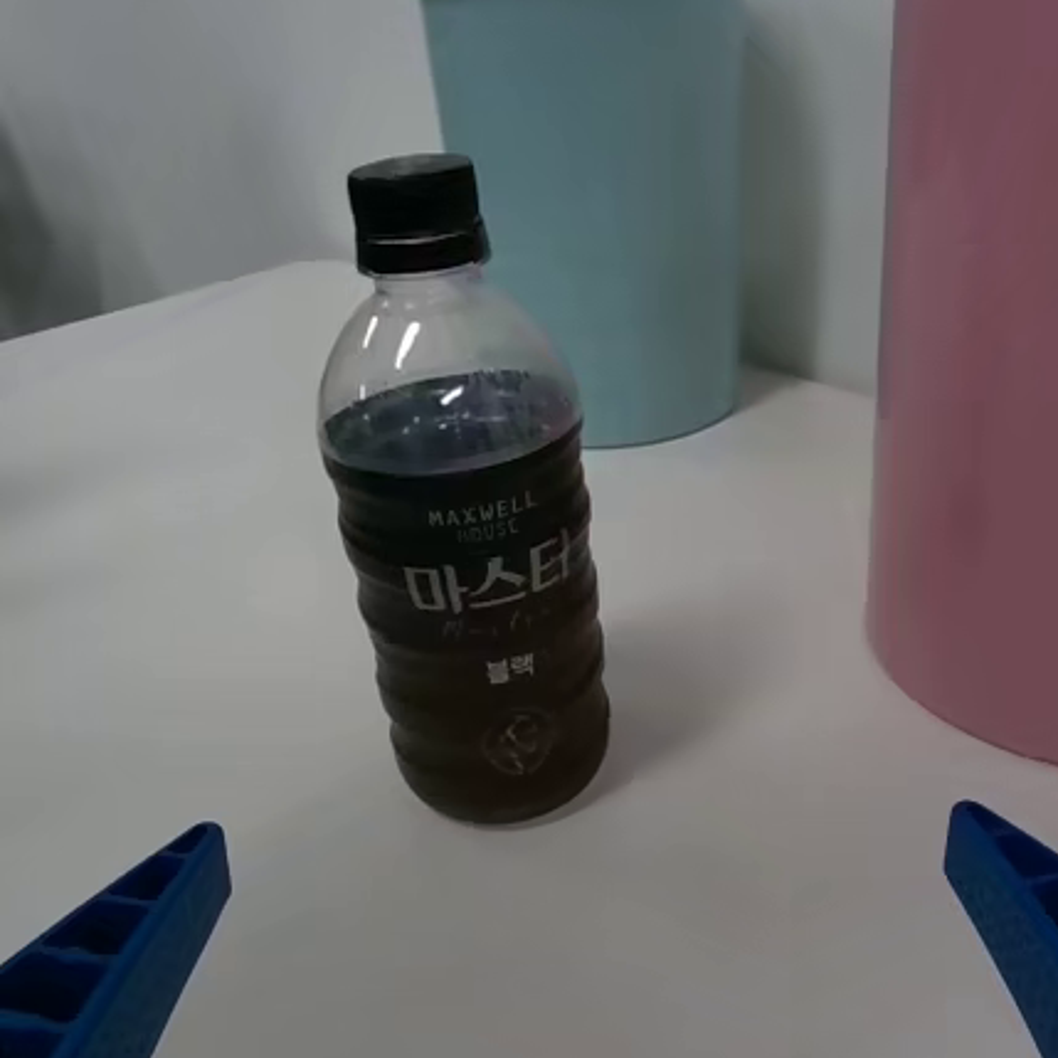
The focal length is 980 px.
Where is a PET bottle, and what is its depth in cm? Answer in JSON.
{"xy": [467, 561], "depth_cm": 24.0}
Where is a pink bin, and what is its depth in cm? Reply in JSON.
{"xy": [1037, 316], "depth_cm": 23.2}
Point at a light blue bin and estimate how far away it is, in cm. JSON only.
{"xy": [607, 176], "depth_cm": 44.2}
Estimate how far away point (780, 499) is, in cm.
45.4
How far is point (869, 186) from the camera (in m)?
0.503
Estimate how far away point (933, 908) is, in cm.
25.3
